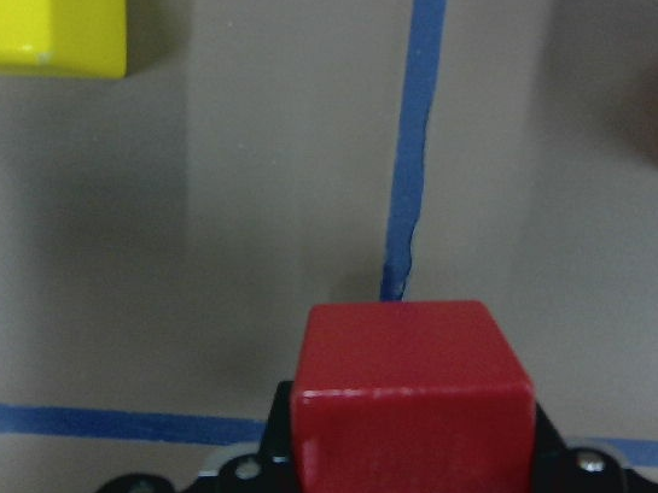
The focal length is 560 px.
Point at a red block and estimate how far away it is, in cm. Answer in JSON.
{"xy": [413, 397], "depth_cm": 11.5}
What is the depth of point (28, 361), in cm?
17.7
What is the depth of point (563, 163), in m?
0.177
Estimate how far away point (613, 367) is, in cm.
18.9
